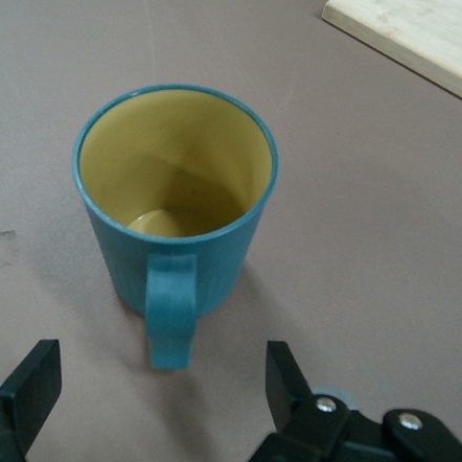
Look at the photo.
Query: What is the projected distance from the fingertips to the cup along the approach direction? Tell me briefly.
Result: 6.2 cm along the approach axis.
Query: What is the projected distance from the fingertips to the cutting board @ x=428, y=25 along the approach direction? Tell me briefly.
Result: 22.1 cm along the approach axis.
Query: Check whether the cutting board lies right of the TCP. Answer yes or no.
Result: yes
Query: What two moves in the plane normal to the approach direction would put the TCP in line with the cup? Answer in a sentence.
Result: You'd go 0.4 cm right and 8.7 cm up.
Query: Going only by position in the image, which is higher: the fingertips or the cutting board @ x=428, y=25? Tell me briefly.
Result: In the image, the cutting board @ x=428, y=25 appears higher than the fingertips.
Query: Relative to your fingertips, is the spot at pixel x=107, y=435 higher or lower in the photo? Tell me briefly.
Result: In the photo, the spot at pixel x=107, y=435 appears lower than the fingertips.
